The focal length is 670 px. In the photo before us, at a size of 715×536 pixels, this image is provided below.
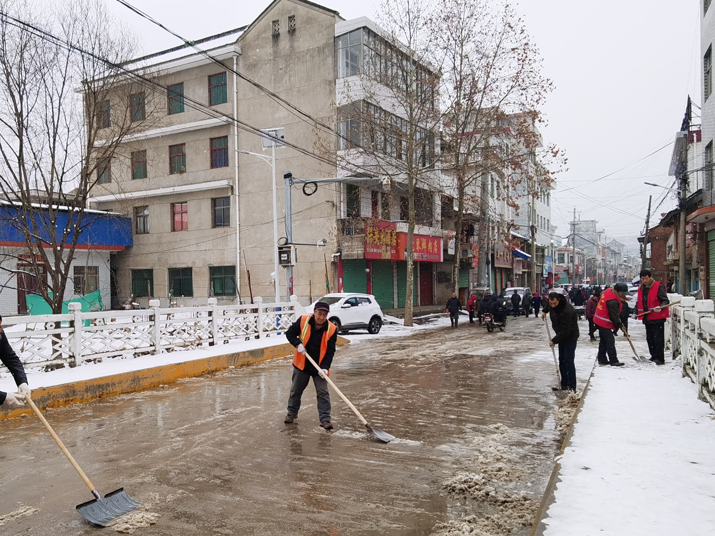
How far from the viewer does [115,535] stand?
3.96m

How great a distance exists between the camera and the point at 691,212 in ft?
91.8

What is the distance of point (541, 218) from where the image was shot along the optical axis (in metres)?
64.7

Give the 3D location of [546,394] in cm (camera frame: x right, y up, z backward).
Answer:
(256, -176, -999)

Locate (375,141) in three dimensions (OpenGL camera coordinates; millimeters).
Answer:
(592, 4967, -27277)

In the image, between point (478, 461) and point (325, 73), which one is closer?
point (478, 461)

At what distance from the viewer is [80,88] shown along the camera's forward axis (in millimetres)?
16788

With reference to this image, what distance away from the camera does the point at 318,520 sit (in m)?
4.41

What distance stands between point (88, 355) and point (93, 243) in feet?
64.2

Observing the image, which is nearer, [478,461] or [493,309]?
[478,461]

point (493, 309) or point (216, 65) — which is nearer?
point (493, 309)

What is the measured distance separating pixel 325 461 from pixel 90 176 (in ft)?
49.0

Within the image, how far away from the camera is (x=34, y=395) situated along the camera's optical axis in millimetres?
8055

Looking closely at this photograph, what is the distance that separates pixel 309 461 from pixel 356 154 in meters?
22.8

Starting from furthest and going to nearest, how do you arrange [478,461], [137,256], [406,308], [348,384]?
1. [137,256]
2. [406,308]
3. [348,384]
4. [478,461]

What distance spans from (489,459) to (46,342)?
7.20 meters

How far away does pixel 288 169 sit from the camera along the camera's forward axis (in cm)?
2910

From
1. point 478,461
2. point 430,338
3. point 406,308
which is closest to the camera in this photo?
point 478,461

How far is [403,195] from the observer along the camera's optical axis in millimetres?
32039

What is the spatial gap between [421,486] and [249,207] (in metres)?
25.5

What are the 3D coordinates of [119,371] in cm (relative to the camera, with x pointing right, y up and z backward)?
(-375, -162, -1013)

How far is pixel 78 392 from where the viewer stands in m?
8.93

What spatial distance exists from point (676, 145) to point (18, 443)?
3880 cm
